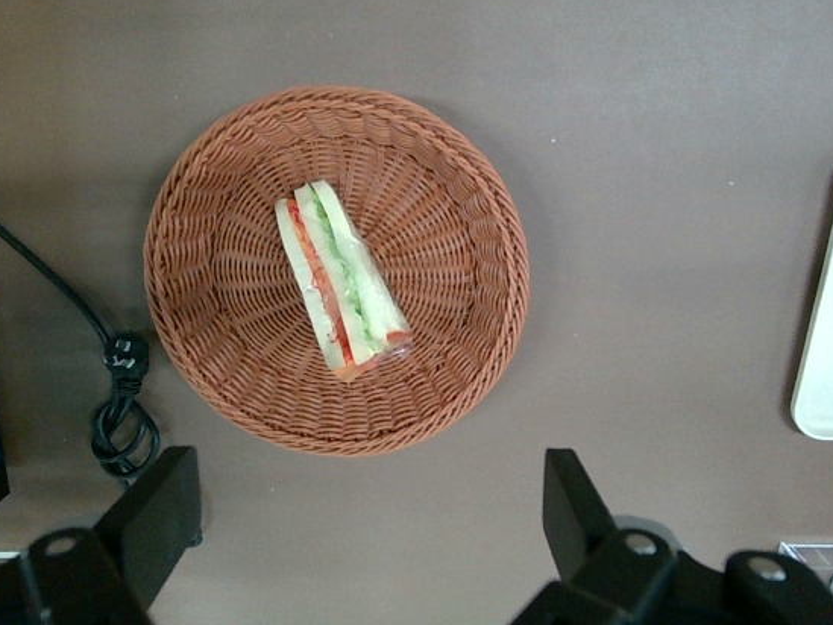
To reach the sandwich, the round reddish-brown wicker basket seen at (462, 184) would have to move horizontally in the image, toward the left.
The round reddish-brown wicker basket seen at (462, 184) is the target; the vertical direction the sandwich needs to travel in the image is up.
